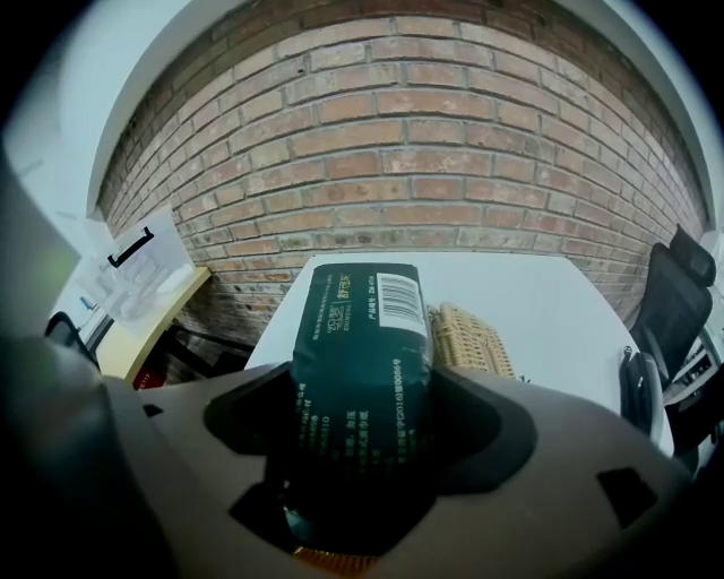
What's the z-distance of the packet @ 363,338 from the camera?
1: 0.287 metres 2: 0.097 metres 3: 0.167 metres 4: 0.057 metres
2
Identify the one closer to the camera: the spot at pixel 278,215 or the spot at pixel 425,195.
1: the spot at pixel 278,215 2: the spot at pixel 425,195
2
Is the spot at pixel 404,235 or the spot at pixel 463,292 the nearer one?
1: the spot at pixel 404,235 2: the spot at pixel 463,292
2
Measure the packet @ 363,338 to the spot at pixel 343,214, straight line.
1: 0.357 metres 2: 0.240 metres 3: 0.162 metres 4: 0.530 metres
1
What depth does the camera see the spot at pixel 429,288 at?
1: 0.320 metres 2: 0.502 metres
1
Let me know whether the spot at pixel 343,214 is farther from the camera than 0.2 metres.
1: Yes 2: No
1
From where this photo was taken, how far away is the spot at pixel 471,270?
1: 0.343 metres 2: 0.212 metres
1
